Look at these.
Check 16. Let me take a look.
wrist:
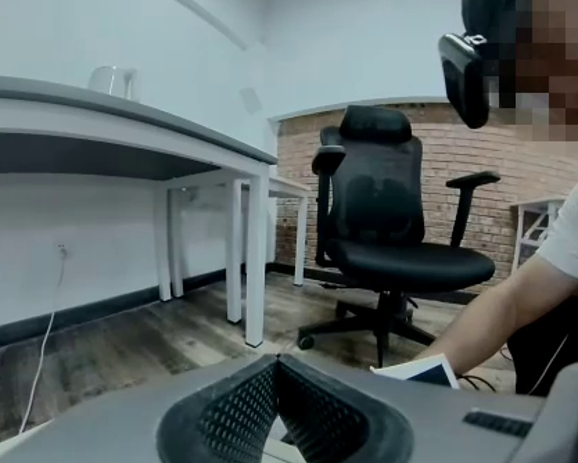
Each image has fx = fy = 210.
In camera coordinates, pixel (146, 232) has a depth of 106.3 cm.
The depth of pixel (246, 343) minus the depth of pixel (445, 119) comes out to -47.2 cm.
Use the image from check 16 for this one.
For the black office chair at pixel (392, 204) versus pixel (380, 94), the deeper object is pixel (380, 94).
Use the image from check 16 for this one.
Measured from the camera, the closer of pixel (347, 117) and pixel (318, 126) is pixel (347, 117).
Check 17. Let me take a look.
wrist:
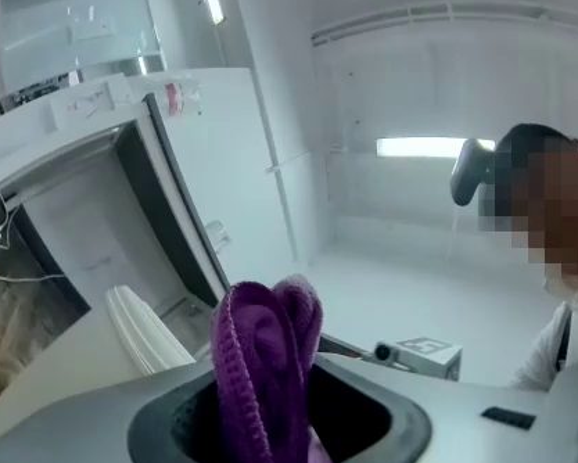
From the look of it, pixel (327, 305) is 231.3 cm from the camera.
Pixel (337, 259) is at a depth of 303.5 cm.
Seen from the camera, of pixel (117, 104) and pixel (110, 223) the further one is pixel (110, 223).
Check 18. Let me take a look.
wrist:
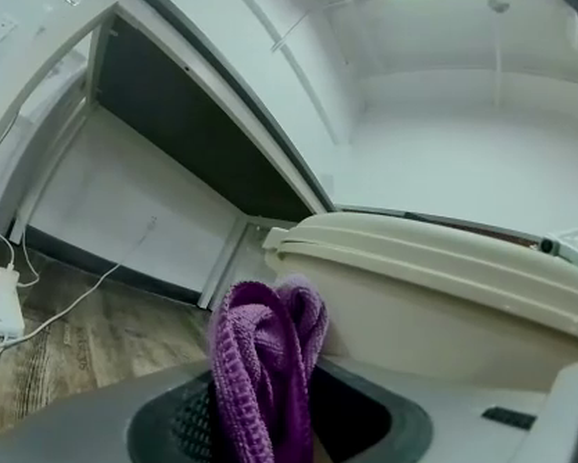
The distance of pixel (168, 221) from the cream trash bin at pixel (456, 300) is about 126.3 cm.
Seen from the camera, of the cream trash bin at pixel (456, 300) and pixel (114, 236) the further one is pixel (114, 236).
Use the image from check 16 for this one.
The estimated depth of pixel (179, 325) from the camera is 87.6 cm.
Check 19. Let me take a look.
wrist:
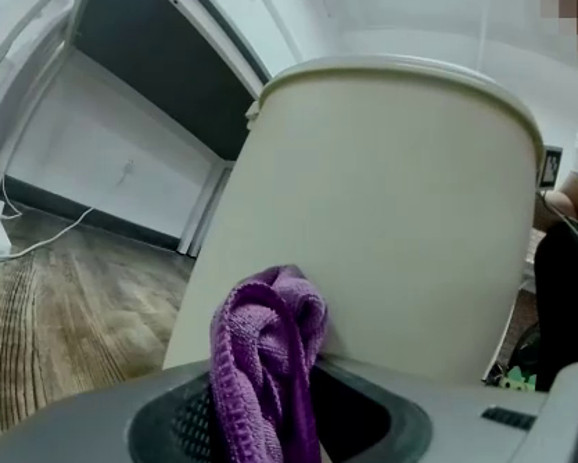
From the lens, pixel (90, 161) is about 76.7 cm away.
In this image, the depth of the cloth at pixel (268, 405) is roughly 7.3 cm.
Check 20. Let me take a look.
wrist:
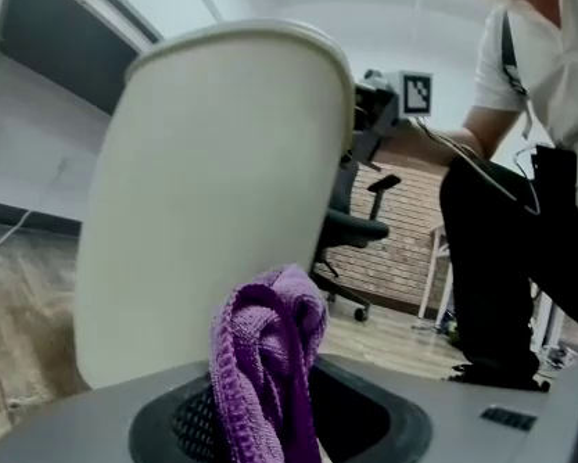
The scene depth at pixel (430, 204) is 170.9 cm.
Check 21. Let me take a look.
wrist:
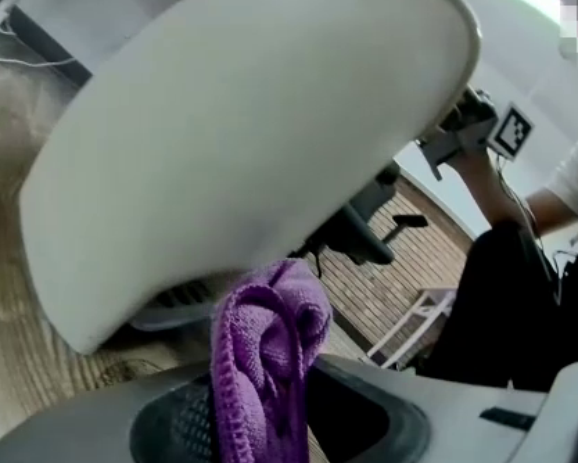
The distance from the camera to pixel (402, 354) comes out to 112.3 cm.
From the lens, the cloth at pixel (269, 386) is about 7.6 cm away.
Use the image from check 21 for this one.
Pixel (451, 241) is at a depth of 166.6 cm.
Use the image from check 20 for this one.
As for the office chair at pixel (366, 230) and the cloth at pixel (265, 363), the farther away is the office chair.
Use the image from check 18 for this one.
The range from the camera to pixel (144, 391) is 5.5 cm.
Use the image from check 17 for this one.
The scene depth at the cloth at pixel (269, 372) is 8.1 cm.
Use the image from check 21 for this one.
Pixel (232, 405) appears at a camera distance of 6.2 cm.
